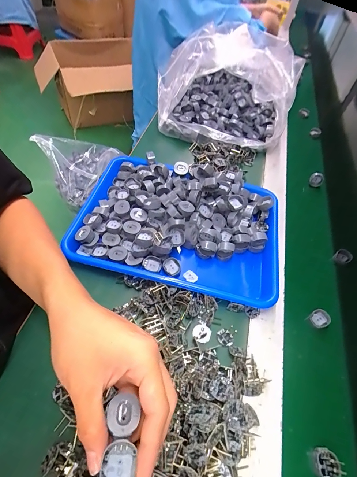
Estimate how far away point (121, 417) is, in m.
0.19
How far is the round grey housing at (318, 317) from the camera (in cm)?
39.7
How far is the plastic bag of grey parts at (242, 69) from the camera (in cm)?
65.3
